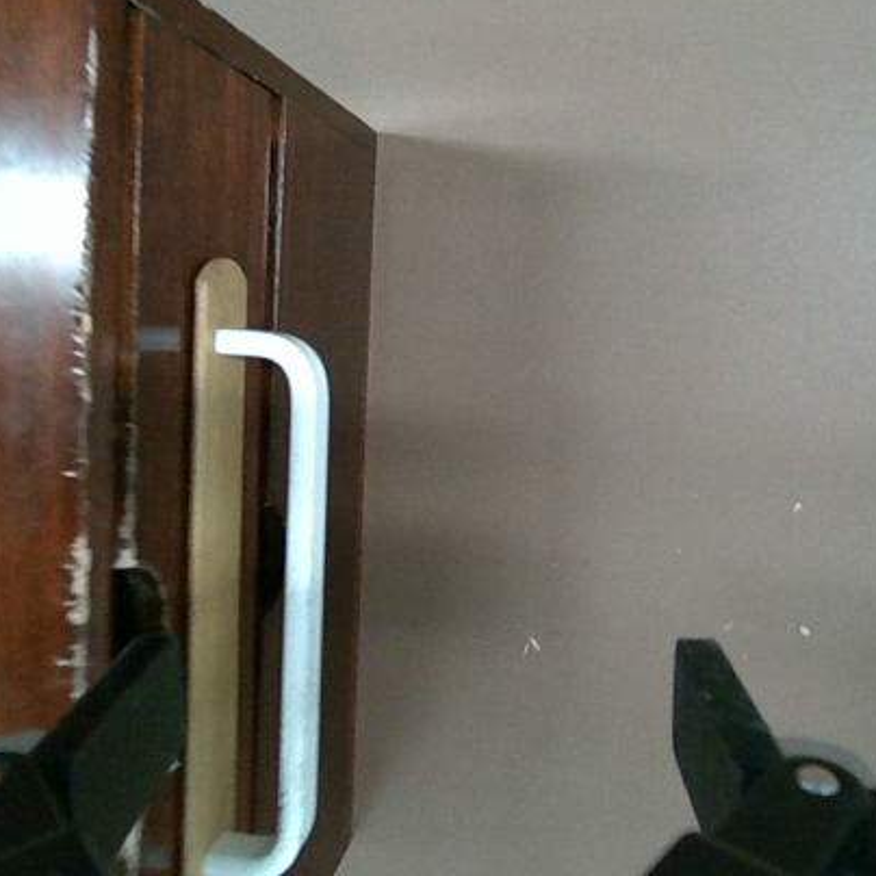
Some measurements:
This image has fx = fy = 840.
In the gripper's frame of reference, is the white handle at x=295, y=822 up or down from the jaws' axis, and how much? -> 8.0 centimeters down
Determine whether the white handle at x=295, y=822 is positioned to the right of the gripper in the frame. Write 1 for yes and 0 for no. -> 0
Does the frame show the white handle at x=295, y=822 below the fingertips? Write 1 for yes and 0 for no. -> 1
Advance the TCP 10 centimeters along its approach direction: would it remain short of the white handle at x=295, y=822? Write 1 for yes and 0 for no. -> 0
